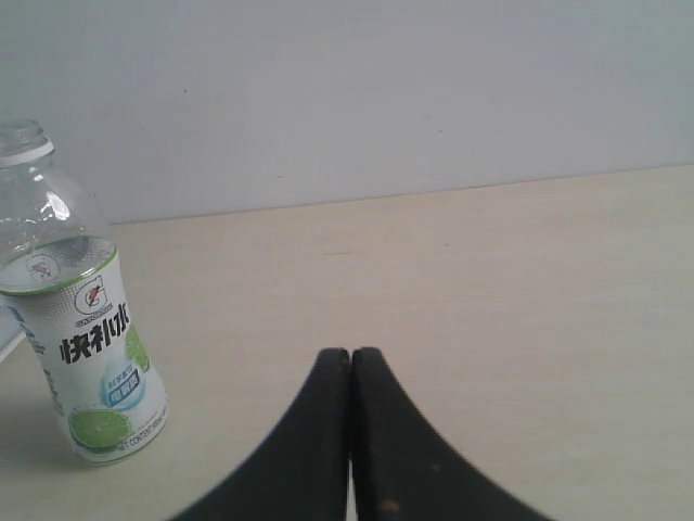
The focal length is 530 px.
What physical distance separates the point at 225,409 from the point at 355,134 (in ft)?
1.294

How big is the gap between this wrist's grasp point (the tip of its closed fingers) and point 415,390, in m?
0.298

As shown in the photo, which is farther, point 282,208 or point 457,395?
point 282,208

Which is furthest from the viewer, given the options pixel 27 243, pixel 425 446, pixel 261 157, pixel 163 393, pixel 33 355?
pixel 261 157

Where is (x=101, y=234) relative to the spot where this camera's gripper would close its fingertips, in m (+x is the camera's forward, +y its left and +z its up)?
(0.208, 0.150, 0.036)

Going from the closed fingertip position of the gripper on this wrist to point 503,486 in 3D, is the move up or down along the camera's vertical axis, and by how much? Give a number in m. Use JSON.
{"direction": "down", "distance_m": 0.116}

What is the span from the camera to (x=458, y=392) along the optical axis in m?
0.396

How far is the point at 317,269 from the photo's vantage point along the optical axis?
572mm

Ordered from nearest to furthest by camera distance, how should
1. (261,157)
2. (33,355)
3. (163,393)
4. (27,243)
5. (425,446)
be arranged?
(425,446) < (27,243) < (163,393) < (33,355) < (261,157)

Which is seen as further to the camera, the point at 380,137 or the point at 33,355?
the point at 380,137

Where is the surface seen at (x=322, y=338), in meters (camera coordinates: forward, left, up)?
(0.468, 0.020, -0.087)

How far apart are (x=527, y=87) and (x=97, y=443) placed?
1.910 feet

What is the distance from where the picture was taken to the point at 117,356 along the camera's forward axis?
0.346m

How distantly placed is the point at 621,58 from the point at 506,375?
1.450ft

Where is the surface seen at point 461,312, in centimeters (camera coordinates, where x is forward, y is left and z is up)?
(48.2, -10.4, -6.6)

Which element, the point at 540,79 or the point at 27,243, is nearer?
the point at 27,243

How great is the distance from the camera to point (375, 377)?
0.100 metres

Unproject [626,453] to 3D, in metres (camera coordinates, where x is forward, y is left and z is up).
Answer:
(0.338, -0.176, -0.134)

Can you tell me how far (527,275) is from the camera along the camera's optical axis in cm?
52.5

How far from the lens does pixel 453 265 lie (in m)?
0.554

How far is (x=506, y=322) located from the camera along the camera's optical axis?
0.463 metres

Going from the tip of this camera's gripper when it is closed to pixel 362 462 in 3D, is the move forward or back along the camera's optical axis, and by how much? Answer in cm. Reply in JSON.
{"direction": "back", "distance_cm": 2.9}

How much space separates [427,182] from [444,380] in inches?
14.27

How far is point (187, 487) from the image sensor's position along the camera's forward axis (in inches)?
13.66

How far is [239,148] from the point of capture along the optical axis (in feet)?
2.259

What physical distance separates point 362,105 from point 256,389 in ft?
1.253

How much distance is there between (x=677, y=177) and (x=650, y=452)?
47.5cm
